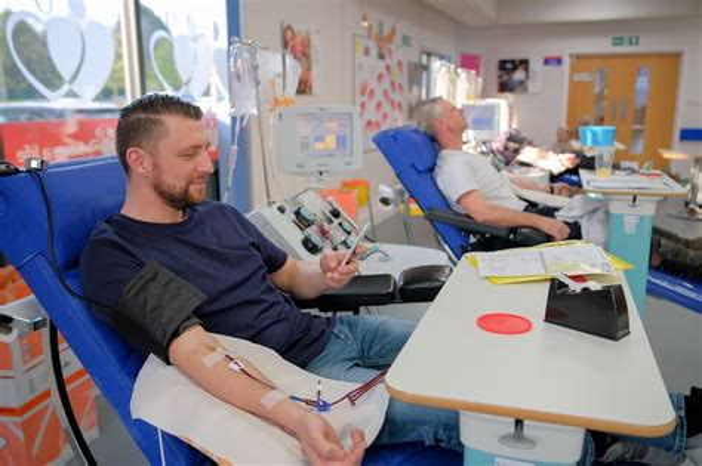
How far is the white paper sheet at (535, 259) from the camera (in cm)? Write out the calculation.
Opposite edges: (477, 264), (607, 256)
Real size ≈ 30.3 cm
Apparent size = √((607 - 477)² + (264 - 256)²) = 130 px
Focal length ≈ 600 px
Depth = focal length · real size / apparent size = 600 · 30.3 / 130 = 139.8 cm
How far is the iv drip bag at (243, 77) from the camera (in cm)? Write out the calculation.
Opposite edges: (242, 39), (244, 116)
Real size ≈ 31.4 cm
Apparent size = √((244 - 242)² + (116 - 39)²) = 77 px
Depth = focal length · real size / apparent size = 600 · 31.4 / 77 = 244.7 cm
